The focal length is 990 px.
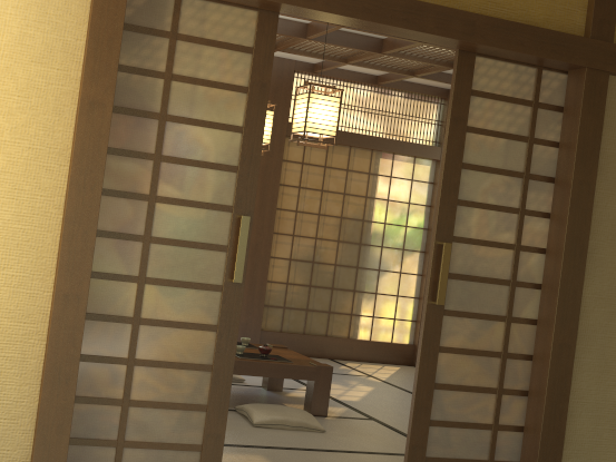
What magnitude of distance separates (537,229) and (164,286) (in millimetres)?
1942

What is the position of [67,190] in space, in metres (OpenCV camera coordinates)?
(-0.99, -0.16, 3.99)

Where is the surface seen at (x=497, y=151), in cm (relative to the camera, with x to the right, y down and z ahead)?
(93, -39, 495)

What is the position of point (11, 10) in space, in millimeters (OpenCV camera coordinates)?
(-1197, -892, 3904)

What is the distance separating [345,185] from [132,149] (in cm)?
624

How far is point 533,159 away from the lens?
503 cm

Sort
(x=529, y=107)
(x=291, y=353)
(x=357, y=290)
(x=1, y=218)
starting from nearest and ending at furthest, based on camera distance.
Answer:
1. (x=1, y=218)
2. (x=529, y=107)
3. (x=291, y=353)
4. (x=357, y=290)

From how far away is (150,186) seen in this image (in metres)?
4.28

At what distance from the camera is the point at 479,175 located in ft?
16.1

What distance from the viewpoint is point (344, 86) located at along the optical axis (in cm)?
1033

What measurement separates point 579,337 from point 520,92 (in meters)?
1.25

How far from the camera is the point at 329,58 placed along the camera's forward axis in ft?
30.4

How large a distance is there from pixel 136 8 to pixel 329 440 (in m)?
3.08

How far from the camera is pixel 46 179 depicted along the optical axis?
3986 millimetres

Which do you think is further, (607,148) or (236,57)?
(607,148)

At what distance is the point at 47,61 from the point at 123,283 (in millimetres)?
1001

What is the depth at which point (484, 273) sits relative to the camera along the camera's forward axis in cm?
495

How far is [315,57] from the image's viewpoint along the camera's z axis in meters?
9.22

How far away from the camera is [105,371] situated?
4.25 m

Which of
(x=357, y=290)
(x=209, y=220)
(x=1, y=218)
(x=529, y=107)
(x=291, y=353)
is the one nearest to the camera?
(x=1, y=218)

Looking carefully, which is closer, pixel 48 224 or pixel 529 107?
pixel 48 224

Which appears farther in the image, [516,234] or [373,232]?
[373,232]

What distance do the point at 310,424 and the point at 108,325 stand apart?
7.91ft
